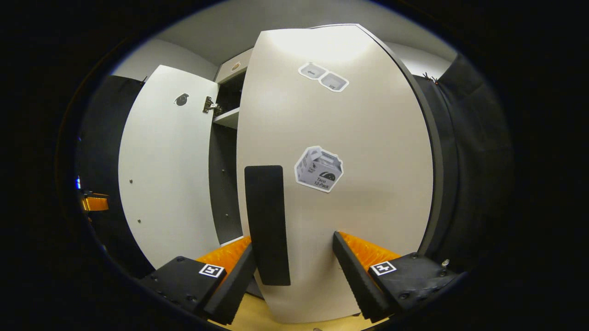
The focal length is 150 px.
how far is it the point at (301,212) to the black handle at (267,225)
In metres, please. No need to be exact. 0.05 m
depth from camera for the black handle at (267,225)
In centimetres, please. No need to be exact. 11 cm
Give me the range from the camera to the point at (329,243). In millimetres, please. 141 mm
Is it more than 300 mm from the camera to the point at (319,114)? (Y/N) N
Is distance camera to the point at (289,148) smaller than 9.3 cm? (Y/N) N
